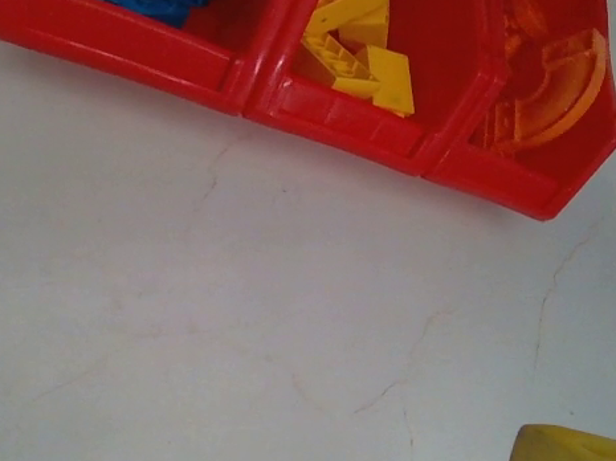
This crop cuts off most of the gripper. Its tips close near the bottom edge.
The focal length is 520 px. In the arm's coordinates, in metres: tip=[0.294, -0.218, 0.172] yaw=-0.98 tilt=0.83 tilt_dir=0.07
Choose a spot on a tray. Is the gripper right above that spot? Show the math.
Tray: at (147, 56)
Where the gripper would land: (79, 420)
Offset right in the image ≈ 0.012 m
Offset up in the image ≈ 0.159 m
Image right, in the arm's axes = (cos(yaw), sin(yaw)) = (cos(-0.98), sin(-0.98)) = (0.557, -0.830)
Image up, in the arm's axes = (-sin(yaw), cos(yaw)) = (0.830, 0.557)
Move = offset right × image right + offset up × image up = 0.012 × (0.557, -0.830) + 0.159 × (0.830, 0.557) = (0.139, 0.079) m
Target = tip + move = (0.294, -0.218) + (0.139, 0.079) = (0.433, -0.139) m
Distance to move = √(0.139² + 0.079²) = 0.160 m
Lined up (within 0.02 m)? 0.160 ≥ 0.02, so no
